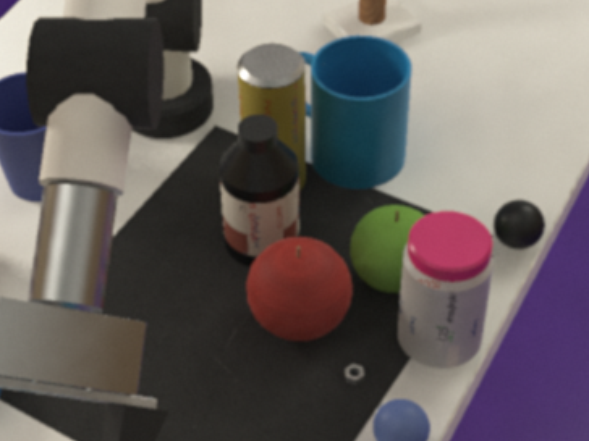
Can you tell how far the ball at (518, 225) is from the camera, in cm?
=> ~104.8 centimetres
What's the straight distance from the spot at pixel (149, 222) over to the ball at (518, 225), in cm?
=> ~29.9 centimetres
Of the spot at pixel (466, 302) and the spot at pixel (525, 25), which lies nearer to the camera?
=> The spot at pixel (466, 302)
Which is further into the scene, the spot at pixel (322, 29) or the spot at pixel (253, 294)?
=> The spot at pixel (322, 29)
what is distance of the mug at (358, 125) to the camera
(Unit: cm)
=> ~107.1 centimetres
